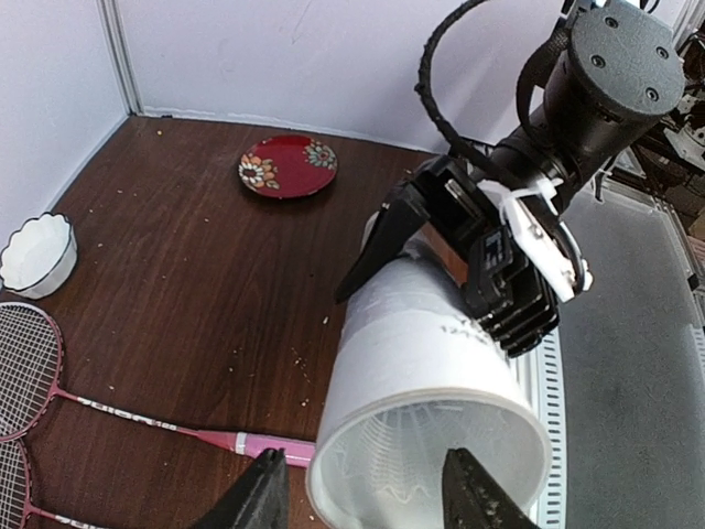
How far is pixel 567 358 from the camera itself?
437mm

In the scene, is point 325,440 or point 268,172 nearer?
point 325,440

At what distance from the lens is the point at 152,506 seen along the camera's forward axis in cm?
29.0

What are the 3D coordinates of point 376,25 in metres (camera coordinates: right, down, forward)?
(0.023, -0.415, 0.521)

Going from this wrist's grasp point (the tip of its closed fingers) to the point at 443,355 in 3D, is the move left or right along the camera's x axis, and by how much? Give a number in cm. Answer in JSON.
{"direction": "right", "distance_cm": 2.0}

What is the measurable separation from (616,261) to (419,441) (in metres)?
0.614

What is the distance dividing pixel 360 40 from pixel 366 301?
1.857 feet

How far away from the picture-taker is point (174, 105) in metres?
0.687

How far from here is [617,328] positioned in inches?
18.60

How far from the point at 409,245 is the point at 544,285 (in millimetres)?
90

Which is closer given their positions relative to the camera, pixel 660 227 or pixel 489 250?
pixel 489 250

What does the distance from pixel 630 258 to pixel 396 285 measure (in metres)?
0.633

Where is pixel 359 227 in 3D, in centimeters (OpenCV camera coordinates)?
(-0.4, -6.8, 52.3)

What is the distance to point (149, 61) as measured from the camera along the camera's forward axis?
594 millimetres

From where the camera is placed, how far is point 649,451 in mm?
366

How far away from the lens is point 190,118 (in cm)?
70.5

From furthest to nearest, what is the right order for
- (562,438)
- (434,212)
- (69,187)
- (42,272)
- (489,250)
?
(69,187) > (42,272) > (562,438) > (434,212) > (489,250)

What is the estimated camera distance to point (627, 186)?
695mm

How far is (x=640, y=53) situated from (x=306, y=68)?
2.000 feet

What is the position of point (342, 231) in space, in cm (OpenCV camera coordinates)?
(-2.8, -6.1, 51.4)

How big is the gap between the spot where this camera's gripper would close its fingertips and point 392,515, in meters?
0.029

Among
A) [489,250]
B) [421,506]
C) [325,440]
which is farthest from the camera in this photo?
[489,250]

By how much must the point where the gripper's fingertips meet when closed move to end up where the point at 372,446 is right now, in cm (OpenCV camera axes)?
(0.3, 0.5, 2.4)

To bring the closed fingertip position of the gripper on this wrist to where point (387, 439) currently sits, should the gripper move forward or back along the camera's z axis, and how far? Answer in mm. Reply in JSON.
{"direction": "forward", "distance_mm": 28}

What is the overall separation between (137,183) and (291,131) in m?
0.292

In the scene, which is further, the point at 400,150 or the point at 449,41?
the point at 400,150

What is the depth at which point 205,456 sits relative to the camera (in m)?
0.330
